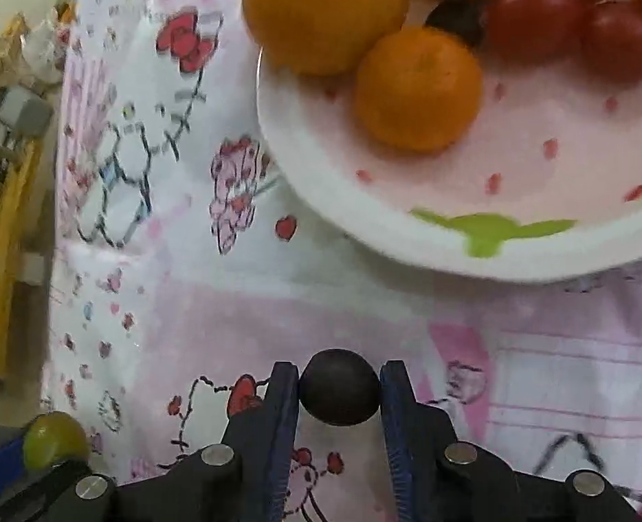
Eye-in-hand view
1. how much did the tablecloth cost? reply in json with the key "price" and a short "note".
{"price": null, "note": "can't tell the price from a photo"}
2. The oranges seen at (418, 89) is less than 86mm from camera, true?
No.
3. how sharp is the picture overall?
a bit soft and blurry
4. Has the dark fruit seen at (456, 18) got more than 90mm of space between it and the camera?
Yes.
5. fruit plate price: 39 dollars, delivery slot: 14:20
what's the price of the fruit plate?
the fruit plate's price is 39 dollars.
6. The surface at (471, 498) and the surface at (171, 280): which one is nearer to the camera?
The surface at (471, 498).
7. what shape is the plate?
the plate looks round, though only part of it is in view.
